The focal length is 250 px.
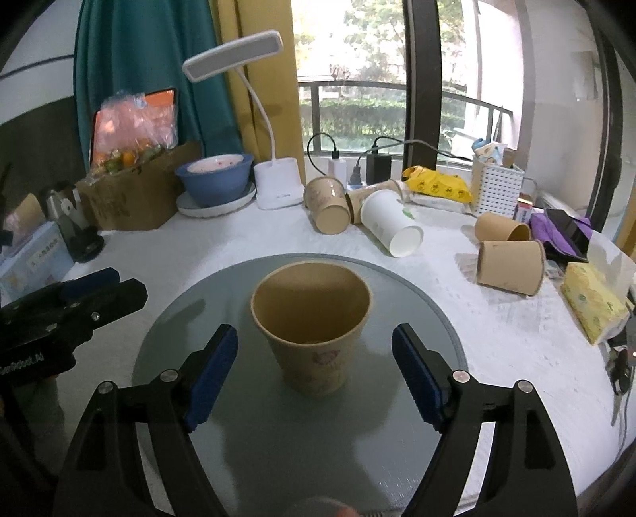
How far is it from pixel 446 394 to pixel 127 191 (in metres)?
0.516

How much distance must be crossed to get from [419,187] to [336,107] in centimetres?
149.0

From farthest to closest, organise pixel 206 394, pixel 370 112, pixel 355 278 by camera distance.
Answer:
pixel 370 112 → pixel 355 278 → pixel 206 394

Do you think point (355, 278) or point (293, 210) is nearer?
point (355, 278)

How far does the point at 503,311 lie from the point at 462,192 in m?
0.275

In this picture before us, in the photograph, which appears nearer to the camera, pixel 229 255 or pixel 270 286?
pixel 270 286

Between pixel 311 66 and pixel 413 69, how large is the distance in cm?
147.5

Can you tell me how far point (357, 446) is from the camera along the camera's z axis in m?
0.133

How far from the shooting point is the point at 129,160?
356 millimetres

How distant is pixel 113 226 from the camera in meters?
0.408

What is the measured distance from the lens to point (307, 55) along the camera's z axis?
54.56 inches

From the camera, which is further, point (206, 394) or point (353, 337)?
point (353, 337)

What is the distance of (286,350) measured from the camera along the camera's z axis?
0.120 metres

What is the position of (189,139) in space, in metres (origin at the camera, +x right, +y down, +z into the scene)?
(-0.313, -0.302, 0.504)

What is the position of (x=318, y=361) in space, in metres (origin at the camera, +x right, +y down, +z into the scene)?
(0.002, 0.055, 0.125)

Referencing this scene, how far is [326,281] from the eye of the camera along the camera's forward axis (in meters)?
0.170

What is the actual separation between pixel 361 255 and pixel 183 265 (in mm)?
250

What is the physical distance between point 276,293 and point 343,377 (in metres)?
0.078

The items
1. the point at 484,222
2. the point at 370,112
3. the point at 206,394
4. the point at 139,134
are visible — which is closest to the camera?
the point at 206,394

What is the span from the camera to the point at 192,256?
331 mm

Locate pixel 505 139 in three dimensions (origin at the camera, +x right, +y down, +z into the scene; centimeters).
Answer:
(167.0, -105.2, 145.4)

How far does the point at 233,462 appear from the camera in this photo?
0.121m

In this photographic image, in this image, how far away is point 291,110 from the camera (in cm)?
41.7
